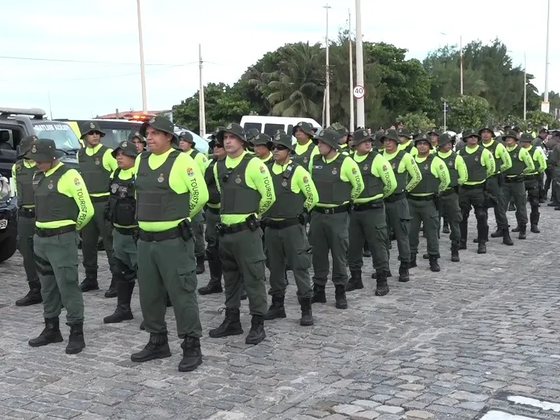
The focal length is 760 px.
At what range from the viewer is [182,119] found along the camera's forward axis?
64.7 m

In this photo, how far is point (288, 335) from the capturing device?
7.59 m

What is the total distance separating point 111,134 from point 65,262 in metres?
7.69

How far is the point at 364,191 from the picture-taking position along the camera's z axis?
925cm

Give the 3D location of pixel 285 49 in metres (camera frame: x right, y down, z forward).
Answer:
(0.47, -12.62, 60.00)

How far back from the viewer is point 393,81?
64338 mm

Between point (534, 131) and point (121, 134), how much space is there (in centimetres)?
1222

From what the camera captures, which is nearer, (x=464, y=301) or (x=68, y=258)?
(x=68, y=258)

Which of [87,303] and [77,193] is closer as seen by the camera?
[77,193]

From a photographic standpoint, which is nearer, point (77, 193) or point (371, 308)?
point (77, 193)

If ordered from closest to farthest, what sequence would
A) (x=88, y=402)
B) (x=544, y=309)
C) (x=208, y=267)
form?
1. (x=88, y=402)
2. (x=544, y=309)
3. (x=208, y=267)

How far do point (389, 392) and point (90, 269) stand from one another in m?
5.03

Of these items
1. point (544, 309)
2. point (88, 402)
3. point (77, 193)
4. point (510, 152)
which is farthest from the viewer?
point (510, 152)

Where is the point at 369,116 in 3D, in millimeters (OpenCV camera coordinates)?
(7235, -7507, 61472)

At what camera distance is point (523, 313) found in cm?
829

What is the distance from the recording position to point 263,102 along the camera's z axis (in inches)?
2428

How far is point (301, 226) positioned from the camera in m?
7.98

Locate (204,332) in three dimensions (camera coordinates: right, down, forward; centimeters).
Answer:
(-77, 124, 773)

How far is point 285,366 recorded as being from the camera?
21.6 ft

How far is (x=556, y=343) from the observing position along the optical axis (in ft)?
23.1

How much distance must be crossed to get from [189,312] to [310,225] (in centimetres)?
265

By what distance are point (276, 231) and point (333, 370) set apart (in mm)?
1924

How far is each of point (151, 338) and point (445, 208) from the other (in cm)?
642
